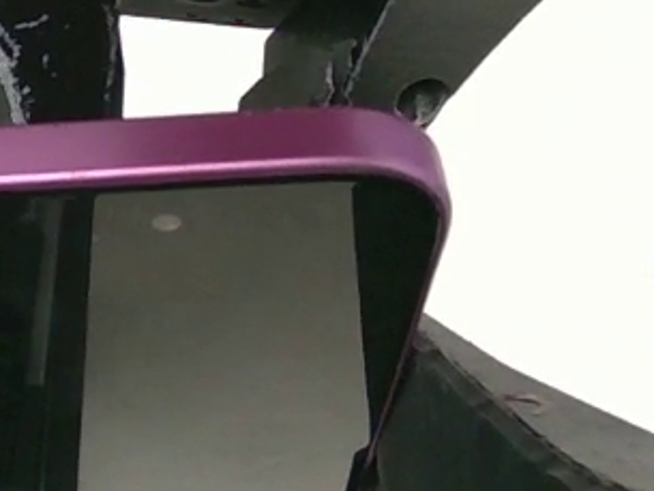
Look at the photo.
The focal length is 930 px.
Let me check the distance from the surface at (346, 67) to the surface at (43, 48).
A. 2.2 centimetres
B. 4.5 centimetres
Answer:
B
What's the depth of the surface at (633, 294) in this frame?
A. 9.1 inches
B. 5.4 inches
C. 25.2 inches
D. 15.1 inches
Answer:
D
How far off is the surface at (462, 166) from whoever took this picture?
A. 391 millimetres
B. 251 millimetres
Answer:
A
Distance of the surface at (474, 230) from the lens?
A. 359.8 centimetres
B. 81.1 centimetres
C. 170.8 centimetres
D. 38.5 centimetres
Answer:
D
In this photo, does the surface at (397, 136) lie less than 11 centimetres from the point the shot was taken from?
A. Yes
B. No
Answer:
A
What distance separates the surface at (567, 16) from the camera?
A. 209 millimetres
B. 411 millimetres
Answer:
B
